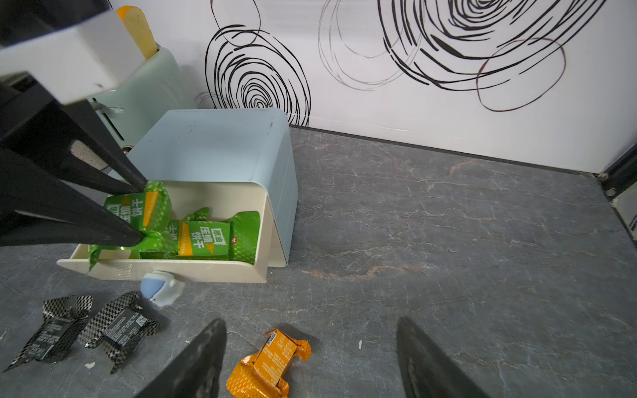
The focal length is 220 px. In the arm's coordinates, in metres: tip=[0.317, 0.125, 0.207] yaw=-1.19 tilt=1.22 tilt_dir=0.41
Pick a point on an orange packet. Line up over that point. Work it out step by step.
Orange packet: pixel (269, 365)
Where the gripper would land: (328, 385)
Gap right in the image ~ -0.063 m
Gap up in the image ~ 0.013 m
Image right, in the arm's axes = (cos(yaw), sin(yaw)) = (cos(-1.19), sin(-1.19)) = (0.372, -0.928)
Image up, in the arm's axes = (-sin(yaw), cos(yaw)) = (0.928, 0.372)
Move = gap right * image right + gap up * image up = -0.063 * (0.372, -0.928) + 0.013 * (0.928, 0.372) = (-0.011, 0.063) m
Goal = tip + move = (0.317, 0.125) + (-0.011, 0.063) = (0.306, 0.188) m
Distance to move = sqrt((-0.011)**2 + 0.063**2) = 0.064 m
Lined up to begin with (within 0.02 m)? 0.064 >= 0.02, so no
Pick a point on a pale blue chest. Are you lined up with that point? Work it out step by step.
Pale blue chest: pixel (221, 145)
Where the gripper would land: (328, 385)
Gap right in the image ~ -0.104 m
Gap up in the image ~ 0.177 m
Image right, in the arm's axes = (cos(yaw), sin(yaw)) = (cos(-1.19), sin(-1.19)) = (0.372, -0.928)
Image up, in the arm's axes = (-sin(yaw), cos(yaw)) = (0.928, 0.372)
Move = gap right * image right + gap up * image up = -0.104 * (0.372, -0.928) + 0.177 * (0.928, 0.372) = (0.126, 0.162) m
Goal = tip + move = (0.317, 0.125) + (0.126, 0.162) = (0.443, 0.287) m
Distance to move = sqrt(0.126**2 + 0.162**2) = 0.205 m
Lined up (within 0.02 m)? 0.205 >= 0.02, so no
